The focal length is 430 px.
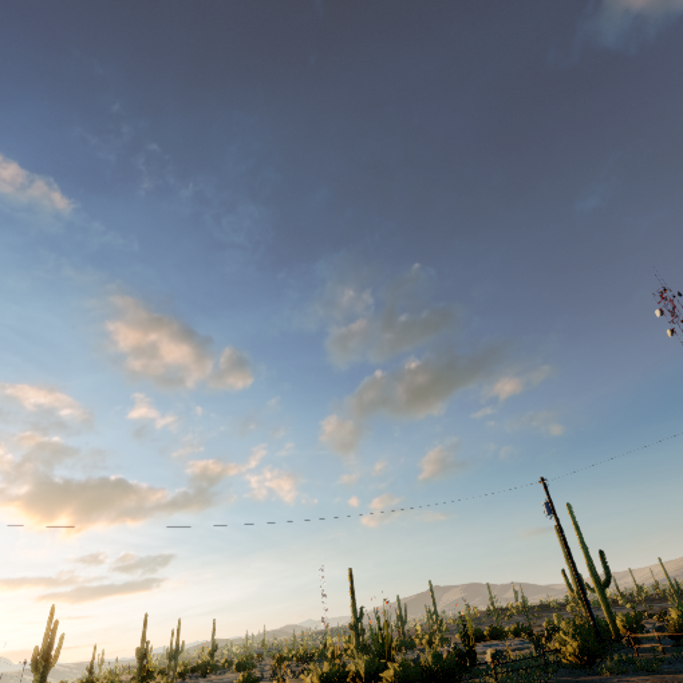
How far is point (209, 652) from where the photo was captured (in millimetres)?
75274

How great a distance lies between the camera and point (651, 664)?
15318mm

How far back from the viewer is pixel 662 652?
18.2m

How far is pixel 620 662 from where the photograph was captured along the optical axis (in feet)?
54.1

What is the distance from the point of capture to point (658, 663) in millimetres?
15395

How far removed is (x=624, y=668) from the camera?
46.9ft

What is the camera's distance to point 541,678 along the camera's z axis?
53.9ft

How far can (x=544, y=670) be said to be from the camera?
17232 mm
